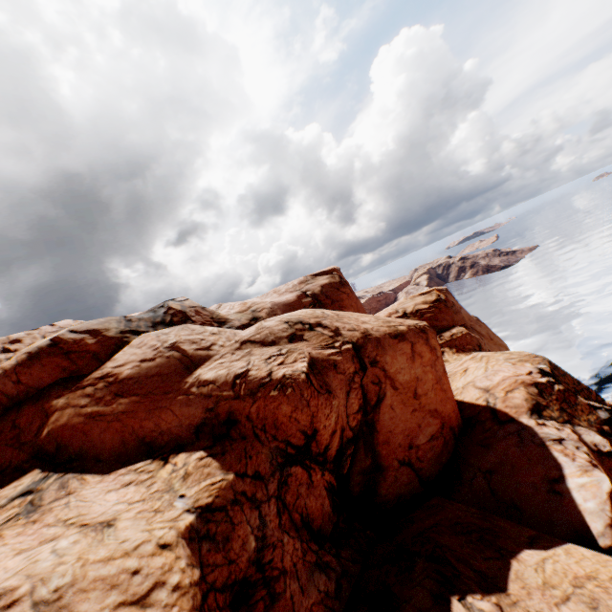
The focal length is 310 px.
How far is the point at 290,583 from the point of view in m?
10.2

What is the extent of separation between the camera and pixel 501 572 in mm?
10602

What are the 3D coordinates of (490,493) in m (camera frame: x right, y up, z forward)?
(9.98, -10.19, 16.59)

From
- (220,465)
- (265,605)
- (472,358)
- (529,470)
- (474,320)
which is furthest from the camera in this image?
(474,320)

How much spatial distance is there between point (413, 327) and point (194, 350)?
14305 mm

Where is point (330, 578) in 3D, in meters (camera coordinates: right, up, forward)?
(0.88, -9.86, 11.09)

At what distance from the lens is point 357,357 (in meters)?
17.5

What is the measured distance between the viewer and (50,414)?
1399 cm

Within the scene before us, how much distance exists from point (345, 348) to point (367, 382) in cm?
242

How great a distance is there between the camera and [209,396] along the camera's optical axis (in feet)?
47.1

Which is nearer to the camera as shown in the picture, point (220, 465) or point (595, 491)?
point (220, 465)

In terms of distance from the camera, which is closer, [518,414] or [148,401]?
[148,401]

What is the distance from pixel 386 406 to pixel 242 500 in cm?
973

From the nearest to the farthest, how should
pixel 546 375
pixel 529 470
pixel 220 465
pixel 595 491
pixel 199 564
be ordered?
1. pixel 199 564
2. pixel 220 465
3. pixel 595 491
4. pixel 529 470
5. pixel 546 375

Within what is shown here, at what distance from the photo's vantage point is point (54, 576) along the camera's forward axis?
23.5 ft

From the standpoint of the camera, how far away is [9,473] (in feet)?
40.6

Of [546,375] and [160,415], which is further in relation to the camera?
[546,375]

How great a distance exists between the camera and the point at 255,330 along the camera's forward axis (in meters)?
19.1

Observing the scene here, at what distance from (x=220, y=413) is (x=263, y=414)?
204 cm

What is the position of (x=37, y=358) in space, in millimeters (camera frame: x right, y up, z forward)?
(-14217, -2762, 16219)

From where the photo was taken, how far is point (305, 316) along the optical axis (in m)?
20.4

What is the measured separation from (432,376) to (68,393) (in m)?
20.5

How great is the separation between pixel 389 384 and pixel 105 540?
571 inches
